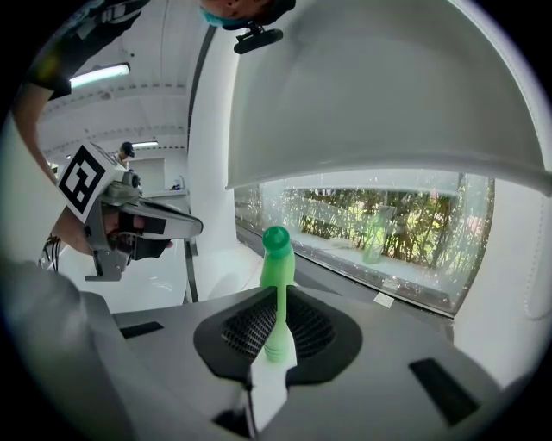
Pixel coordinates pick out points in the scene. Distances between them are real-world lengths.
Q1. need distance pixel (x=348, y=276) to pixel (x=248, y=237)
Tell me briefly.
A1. Roughly 53.5 cm.

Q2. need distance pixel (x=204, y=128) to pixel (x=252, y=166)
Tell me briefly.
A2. Roughly 41.9 cm.

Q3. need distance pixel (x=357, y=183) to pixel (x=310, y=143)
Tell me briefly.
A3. Roughly 24.5 cm.

